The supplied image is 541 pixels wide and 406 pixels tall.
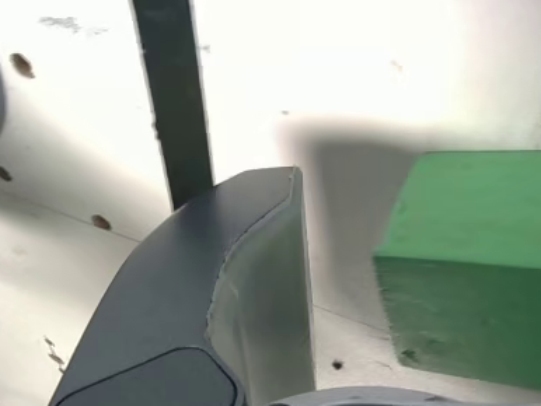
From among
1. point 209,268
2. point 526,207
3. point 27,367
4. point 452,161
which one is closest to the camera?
point 209,268

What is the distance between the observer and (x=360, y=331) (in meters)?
0.201

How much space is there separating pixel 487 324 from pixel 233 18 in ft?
0.315

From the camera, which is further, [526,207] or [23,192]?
[23,192]

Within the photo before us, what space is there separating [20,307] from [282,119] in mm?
254

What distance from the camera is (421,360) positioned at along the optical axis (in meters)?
0.130

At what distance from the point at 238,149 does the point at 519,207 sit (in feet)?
0.284

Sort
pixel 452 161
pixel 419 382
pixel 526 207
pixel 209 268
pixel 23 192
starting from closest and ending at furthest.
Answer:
pixel 209 268 < pixel 526 207 < pixel 452 161 < pixel 419 382 < pixel 23 192

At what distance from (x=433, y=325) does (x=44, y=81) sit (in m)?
0.151

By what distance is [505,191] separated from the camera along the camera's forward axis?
0.118 metres

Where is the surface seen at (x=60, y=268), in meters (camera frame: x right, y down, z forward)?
(-0.105, 0.033, 0.278)

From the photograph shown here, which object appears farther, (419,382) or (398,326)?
(419,382)

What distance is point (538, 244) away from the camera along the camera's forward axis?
10.3cm

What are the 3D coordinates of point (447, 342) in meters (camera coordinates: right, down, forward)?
(0.040, 0.032, 0.122)

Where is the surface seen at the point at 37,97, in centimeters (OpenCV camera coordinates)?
(-8.3, -3.7, 19.9)

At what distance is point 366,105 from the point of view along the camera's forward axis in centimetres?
14.0

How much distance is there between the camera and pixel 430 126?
13.6 cm

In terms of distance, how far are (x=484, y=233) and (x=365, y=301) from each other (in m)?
0.085

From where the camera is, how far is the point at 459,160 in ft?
0.436

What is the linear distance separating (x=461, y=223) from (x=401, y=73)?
40 mm

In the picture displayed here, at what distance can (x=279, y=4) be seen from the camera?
134mm

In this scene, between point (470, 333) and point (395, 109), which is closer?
point (470, 333)

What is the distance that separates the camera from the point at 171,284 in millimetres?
87
